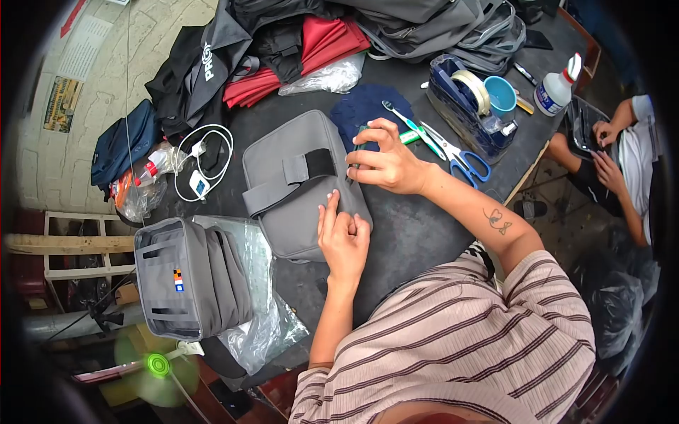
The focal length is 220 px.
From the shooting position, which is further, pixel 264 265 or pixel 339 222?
pixel 264 265

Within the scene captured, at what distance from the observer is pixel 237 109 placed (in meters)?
0.583

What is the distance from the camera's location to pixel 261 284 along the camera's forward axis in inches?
19.78

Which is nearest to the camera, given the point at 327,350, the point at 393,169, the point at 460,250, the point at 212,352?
the point at 393,169

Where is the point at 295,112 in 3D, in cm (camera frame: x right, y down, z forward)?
(-10.0, -25.1, 51.0)

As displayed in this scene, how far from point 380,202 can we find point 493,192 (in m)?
0.241

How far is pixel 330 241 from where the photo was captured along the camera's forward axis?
0.306 m

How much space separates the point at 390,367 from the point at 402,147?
0.278 m

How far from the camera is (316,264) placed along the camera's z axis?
470 millimetres

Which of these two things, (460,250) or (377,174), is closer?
(377,174)

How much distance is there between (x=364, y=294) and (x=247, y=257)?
1.014ft

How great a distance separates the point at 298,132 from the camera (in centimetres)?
39.9

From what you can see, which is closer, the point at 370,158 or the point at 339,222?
the point at 370,158

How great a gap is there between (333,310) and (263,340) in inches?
11.66

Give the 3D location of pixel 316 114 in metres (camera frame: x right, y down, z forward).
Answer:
(-0.036, -0.186, 0.389)

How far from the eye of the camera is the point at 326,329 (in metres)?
0.336

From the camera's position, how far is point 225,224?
554 millimetres

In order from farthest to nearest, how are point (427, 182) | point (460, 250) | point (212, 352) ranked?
1. point (212, 352)
2. point (460, 250)
3. point (427, 182)

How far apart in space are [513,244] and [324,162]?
1.086 ft

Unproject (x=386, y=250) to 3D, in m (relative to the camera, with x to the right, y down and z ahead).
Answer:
(0.104, 0.079, 0.426)

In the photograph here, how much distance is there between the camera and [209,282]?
39.8cm

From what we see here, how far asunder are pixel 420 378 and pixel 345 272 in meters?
0.195

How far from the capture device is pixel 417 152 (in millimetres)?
409
